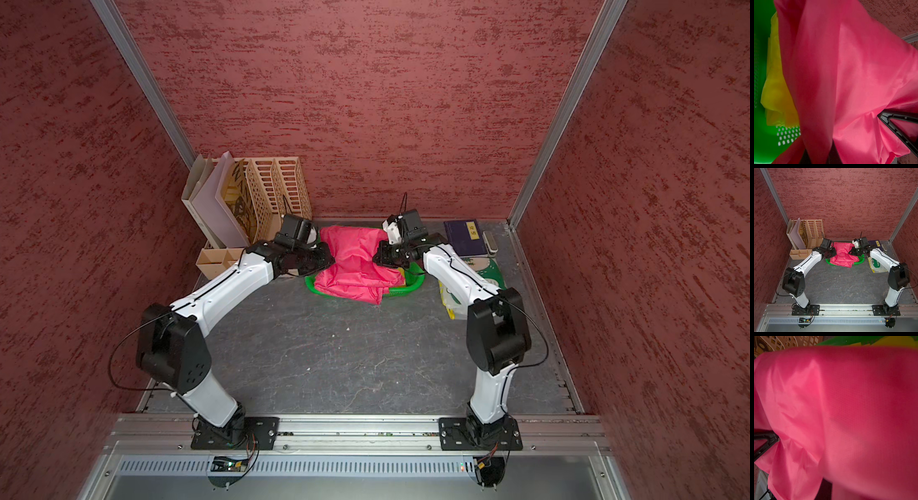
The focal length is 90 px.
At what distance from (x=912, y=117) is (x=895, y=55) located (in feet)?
0.325

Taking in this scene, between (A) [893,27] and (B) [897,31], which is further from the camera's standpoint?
(B) [897,31]

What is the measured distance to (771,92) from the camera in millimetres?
174

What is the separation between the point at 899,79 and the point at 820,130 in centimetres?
11.0

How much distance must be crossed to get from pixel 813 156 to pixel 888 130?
156 mm

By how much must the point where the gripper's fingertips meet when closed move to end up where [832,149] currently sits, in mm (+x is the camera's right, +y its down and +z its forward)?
(14, -8, -32)

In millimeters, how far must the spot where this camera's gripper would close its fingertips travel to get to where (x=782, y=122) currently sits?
138

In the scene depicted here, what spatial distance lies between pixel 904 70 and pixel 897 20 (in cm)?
52.3

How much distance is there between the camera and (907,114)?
15.7cm

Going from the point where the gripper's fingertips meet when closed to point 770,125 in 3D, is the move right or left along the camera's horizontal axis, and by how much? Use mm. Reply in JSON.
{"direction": "left", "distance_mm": 120}

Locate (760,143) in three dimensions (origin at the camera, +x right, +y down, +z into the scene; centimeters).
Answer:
(-11.6, 8.9, 12.4)

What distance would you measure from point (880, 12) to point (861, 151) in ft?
1.724

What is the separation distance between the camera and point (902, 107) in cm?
16.5

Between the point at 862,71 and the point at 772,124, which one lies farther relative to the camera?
the point at 772,124

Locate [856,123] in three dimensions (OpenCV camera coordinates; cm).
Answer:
(2.3, 4.7, 11.8)

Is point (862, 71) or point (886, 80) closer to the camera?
point (862, 71)

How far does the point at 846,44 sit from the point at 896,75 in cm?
7.8

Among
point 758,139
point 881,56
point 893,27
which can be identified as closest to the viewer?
point 881,56

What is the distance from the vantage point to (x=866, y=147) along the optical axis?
0.444ft

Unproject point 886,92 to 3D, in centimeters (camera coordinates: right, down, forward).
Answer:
(6.0, 1.2, 12.6)

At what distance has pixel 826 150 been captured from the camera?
0.065 meters

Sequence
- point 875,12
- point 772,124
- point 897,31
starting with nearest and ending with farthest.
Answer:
point 772,124 < point 875,12 < point 897,31

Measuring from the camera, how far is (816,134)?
0.067 m

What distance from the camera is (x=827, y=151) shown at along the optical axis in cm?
6.4

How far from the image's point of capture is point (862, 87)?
99 millimetres

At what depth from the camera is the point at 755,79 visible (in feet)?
0.526

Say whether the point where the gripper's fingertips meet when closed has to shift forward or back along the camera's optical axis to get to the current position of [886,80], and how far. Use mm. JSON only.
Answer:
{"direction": "forward", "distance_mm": 20}
